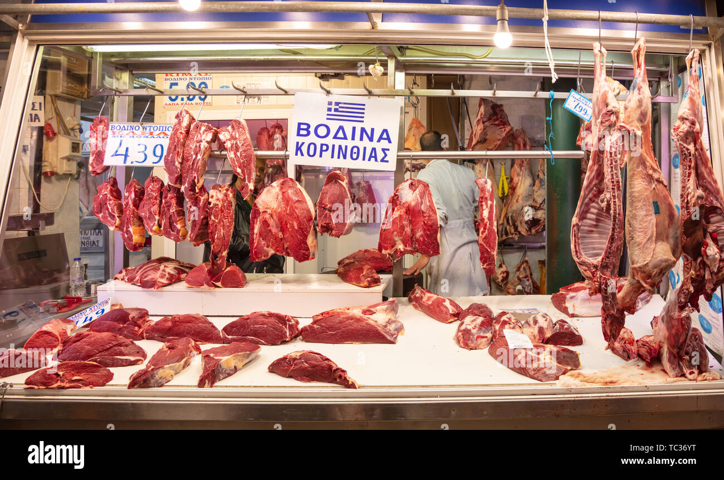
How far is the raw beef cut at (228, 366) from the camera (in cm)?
264.8
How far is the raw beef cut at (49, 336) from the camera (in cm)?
299.6
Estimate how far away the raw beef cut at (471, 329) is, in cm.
311.7
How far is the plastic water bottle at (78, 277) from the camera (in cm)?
416.0
